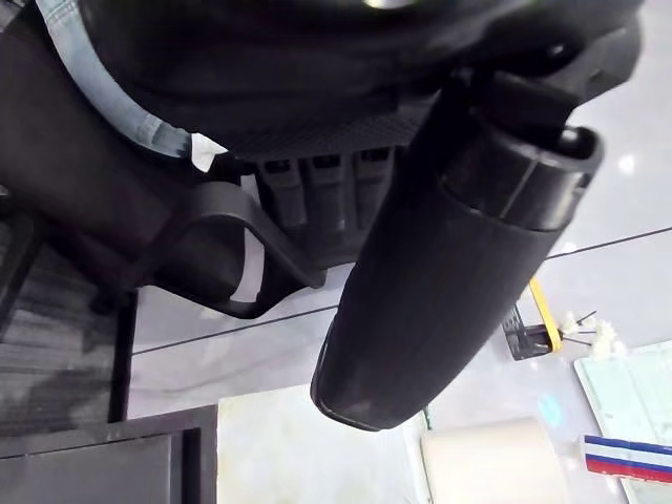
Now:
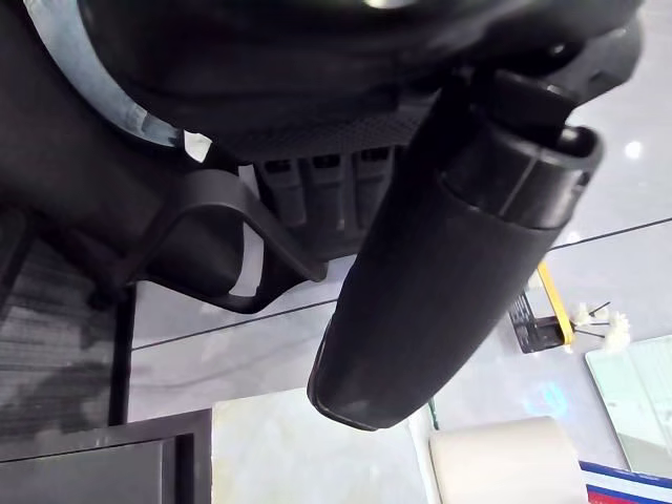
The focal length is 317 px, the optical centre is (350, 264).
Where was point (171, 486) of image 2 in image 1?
[178, 477]
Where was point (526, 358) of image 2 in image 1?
[517, 365]
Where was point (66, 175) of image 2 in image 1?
[80, 185]
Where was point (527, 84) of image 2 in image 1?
on the gripper
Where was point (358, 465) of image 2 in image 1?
[353, 457]
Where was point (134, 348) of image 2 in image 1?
[135, 352]
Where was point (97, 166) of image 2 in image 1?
[109, 176]
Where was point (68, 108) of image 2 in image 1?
[83, 122]
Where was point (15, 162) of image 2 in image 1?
[32, 172]
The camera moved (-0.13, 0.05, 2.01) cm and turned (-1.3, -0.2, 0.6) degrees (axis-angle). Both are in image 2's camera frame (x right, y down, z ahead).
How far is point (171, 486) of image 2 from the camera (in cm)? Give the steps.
Same point in image 1: (178, 477)
Lens distortion: small
Corrected for the turn = (178, 477) rotated by (1.3, 0.2, -0.6) degrees = (184, 468)
Shift in y = 468 − 486 = -18 px
Pixels from centre = 468 − 264 = 204 px
Depth = (focal length × move down − pixels from centre × move ahead) / shift = (317 × 0.05 − 204 × 2.01) / (-18) = (15.85 − 410.04) / (-18) = -394.19 / (-18) = 21.9 cm
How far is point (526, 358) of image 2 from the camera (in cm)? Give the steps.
Same point in image 1: (517, 365)
Lens distortion: small
Corrected for the turn = (517, 365) rotated by (1.3, 0.2, -0.6) degrees = (518, 356)
Shift in x = 518 − 526 = -8 px, too small to triangulate
Estimated depth ≈ 68.3 cm
